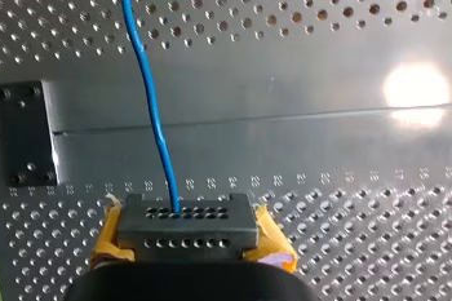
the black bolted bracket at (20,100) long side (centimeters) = 9.8
